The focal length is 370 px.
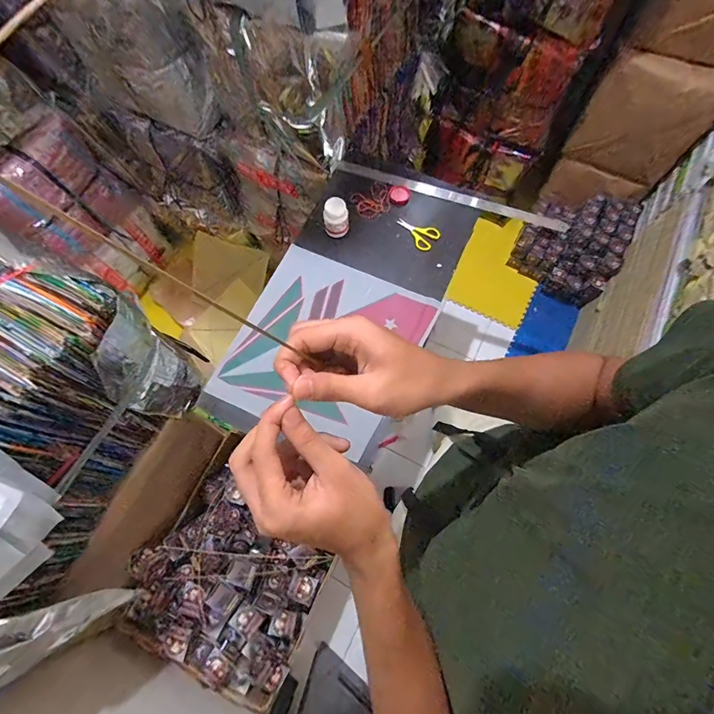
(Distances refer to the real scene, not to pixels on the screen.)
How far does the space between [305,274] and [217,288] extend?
2.773 ft

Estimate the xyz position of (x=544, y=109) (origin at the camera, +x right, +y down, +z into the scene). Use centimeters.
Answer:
(66.0, -86.9, 131.0)

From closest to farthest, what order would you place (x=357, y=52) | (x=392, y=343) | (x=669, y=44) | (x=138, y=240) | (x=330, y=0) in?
(x=392, y=343) → (x=330, y=0) → (x=357, y=52) → (x=669, y=44) → (x=138, y=240)

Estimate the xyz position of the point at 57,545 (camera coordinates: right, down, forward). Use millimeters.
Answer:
(-540, 340, 672)

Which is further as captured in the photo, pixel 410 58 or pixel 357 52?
pixel 410 58

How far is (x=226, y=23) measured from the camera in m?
0.78

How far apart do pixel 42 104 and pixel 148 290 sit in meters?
0.70

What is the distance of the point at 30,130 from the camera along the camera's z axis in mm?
1130

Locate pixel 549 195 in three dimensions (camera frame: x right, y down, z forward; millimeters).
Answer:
(856, -721, 1660)

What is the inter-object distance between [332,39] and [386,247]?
43.4cm

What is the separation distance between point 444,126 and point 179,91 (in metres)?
1.04

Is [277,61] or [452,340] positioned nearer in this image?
[277,61]

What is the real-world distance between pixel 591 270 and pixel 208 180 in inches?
57.89

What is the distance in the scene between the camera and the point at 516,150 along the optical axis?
1.44 m

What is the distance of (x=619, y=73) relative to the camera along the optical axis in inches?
44.95

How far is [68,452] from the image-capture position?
2.028 ft

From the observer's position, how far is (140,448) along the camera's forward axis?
0.77 m

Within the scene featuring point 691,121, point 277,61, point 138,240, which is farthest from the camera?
point 138,240

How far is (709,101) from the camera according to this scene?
1175 millimetres

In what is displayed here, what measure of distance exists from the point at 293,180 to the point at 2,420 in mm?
912

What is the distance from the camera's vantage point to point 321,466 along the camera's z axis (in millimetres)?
265

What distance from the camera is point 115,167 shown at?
1.39 meters
